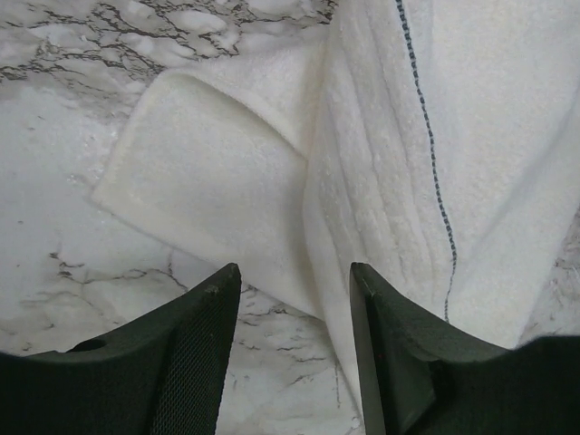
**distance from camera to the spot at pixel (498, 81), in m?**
0.187 m.

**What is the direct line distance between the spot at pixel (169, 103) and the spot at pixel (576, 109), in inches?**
8.9 in.

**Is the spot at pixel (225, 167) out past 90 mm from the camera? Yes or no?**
Yes.

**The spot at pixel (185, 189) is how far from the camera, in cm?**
20.2 cm.

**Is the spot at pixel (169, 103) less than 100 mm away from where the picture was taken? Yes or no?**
No.

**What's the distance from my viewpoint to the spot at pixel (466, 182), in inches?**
7.3 in.

